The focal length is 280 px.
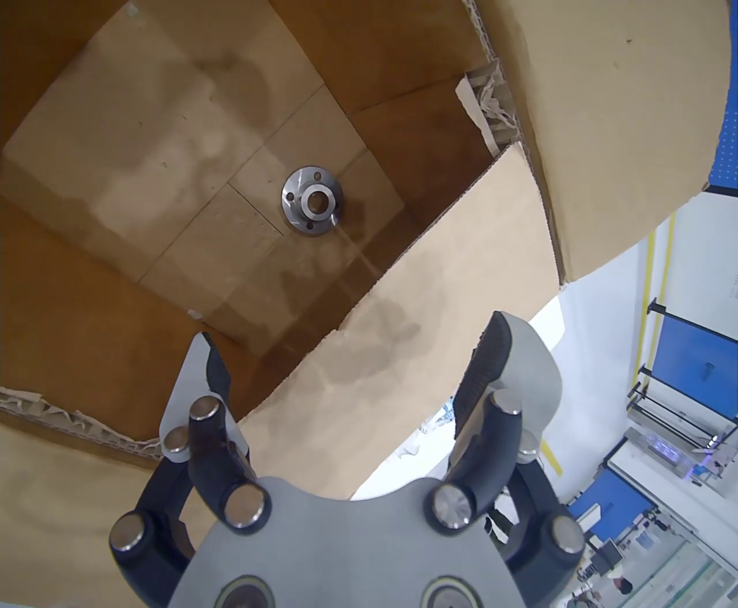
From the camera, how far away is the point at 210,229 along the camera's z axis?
23.1 cm

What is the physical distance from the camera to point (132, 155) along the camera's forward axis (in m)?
0.187

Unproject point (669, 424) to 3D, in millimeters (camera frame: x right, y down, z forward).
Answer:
(3699, 1426, 3114)

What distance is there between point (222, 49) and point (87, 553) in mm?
318

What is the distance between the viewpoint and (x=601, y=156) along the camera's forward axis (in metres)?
0.141

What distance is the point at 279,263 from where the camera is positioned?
271mm

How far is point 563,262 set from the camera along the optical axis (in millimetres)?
182

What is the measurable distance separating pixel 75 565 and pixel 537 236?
1.036 ft

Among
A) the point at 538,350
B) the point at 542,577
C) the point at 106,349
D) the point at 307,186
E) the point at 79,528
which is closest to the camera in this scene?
the point at 542,577

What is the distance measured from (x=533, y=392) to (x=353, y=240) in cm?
23.9

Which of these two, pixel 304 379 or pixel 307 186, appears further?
pixel 307 186

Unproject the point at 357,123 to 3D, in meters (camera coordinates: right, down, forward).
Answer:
(-0.006, -0.153, 0.229)

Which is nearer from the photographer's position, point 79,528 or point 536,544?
point 536,544

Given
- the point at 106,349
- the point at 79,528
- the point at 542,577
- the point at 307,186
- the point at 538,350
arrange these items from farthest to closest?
the point at 307,186
the point at 106,349
the point at 79,528
the point at 538,350
the point at 542,577

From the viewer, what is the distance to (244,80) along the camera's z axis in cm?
19.7

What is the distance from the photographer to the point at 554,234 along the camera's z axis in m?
0.167

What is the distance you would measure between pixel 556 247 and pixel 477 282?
59 millimetres

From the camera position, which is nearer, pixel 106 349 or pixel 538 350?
pixel 538 350

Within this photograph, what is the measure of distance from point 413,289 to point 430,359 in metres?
0.058

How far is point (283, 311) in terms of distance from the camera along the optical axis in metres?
0.293

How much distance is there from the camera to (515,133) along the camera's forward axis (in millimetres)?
128

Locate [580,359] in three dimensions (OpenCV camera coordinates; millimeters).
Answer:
(1804, 452, 2285)

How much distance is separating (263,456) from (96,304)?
0.146 metres
